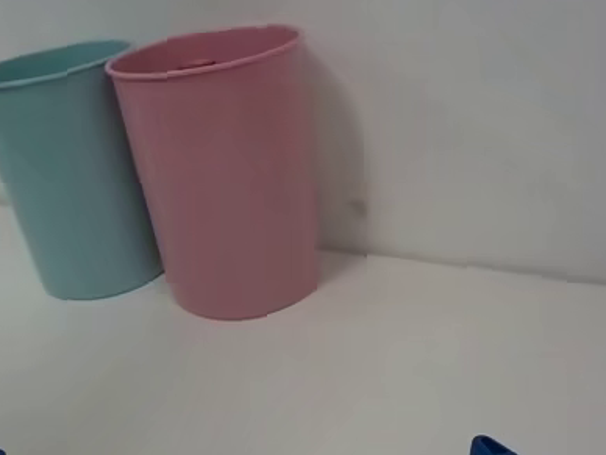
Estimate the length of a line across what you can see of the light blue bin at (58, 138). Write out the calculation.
True size: about 26.2 cm
Edges: (44, 52), (96, 297)
Size in pixels = sqrt((96 - 44)^2 + (297 - 52)^2) = 250 px
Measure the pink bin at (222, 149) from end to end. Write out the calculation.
True size: about 26.5 cm
Edges: (201, 33), (239, 318)
Size in pixels = sqrt((239 - 201)^2 + (318 - 33)^2) = 288 px
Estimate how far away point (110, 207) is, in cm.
57.5
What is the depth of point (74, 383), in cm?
50.9
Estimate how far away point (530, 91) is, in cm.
47.1
